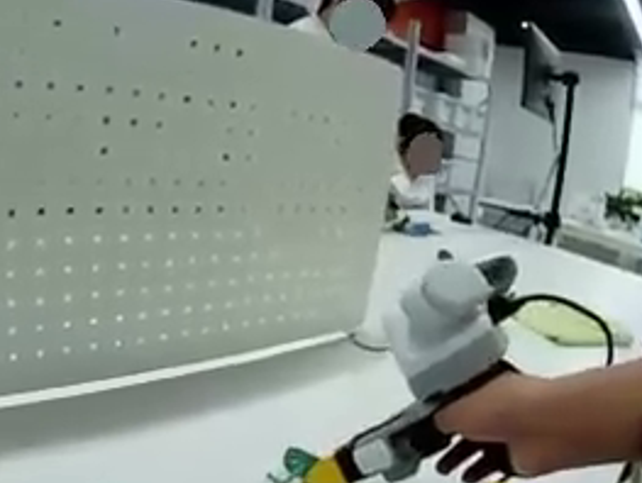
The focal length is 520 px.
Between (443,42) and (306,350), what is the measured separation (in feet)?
16.547

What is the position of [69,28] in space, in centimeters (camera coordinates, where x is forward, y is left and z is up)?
(34.7, 19.0, 17.3)

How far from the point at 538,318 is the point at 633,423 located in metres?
0.723

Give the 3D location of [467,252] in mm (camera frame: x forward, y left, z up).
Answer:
(1483, -435, -30)

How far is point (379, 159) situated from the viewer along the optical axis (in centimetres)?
66.2

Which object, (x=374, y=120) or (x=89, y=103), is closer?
(x=89, y=103)

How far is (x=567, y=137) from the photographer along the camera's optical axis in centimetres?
207.7

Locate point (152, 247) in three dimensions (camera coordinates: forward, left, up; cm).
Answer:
(45.7, 15.5, -0.5)

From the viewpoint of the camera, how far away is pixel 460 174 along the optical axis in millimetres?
5048

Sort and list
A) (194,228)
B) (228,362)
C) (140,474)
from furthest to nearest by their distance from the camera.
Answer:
(228,362) > (194,228) > (140,474)

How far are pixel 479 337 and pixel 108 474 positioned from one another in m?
0.283

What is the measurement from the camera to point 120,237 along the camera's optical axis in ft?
1.412

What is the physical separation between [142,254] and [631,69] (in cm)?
638.0

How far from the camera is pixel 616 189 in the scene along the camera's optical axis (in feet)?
17.198

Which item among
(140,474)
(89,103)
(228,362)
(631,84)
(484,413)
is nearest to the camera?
(484,413)

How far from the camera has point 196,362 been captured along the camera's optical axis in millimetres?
533

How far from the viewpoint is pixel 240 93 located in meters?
0.483

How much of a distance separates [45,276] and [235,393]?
225 millimetres

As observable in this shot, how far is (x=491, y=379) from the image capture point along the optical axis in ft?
0.978

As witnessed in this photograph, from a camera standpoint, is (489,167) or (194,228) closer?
(194,228)

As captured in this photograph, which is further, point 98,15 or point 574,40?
point 574,40

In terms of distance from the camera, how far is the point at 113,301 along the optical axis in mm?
441

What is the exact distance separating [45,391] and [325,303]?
36.2cm
